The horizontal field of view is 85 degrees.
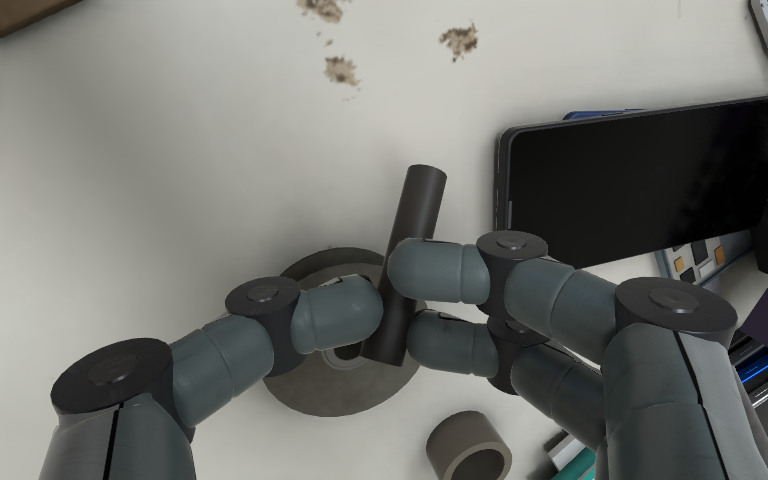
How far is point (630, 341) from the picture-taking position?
65 millimetres

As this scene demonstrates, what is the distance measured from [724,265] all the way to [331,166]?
25.9 cm

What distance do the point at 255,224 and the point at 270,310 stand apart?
85 mm

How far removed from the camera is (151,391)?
0.075 m

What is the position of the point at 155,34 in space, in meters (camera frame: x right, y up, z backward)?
(-0.077, 0.069, -0.140)

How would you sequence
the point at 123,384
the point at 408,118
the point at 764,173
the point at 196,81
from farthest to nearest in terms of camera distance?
the point at 764,173
the point at 408,118
the point at 196,81
the point at 123,384

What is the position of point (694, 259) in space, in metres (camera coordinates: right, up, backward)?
(0.189, -0.012, -0.254)

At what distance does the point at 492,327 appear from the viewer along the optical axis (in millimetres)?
106

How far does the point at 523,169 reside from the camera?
0.607 ft

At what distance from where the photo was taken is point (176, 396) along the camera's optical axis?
0.265ft

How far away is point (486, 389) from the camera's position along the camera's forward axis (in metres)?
0.248

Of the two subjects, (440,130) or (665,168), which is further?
(665,168)

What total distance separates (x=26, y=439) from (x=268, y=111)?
0.172 meters

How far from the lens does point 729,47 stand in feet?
0.696

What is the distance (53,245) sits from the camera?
0.153 metres

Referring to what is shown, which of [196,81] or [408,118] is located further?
[408,118]

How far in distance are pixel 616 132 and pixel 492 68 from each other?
67 mm

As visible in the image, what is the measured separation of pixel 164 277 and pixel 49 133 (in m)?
0.063

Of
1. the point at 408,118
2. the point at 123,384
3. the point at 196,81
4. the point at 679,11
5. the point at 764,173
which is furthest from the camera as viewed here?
the point at 764,173

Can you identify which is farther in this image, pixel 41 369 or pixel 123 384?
pixel 41 369

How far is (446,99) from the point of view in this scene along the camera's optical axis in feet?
0.584

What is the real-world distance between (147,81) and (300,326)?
107mm

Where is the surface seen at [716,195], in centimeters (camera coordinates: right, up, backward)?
(18.1, 2.4, -22.7)
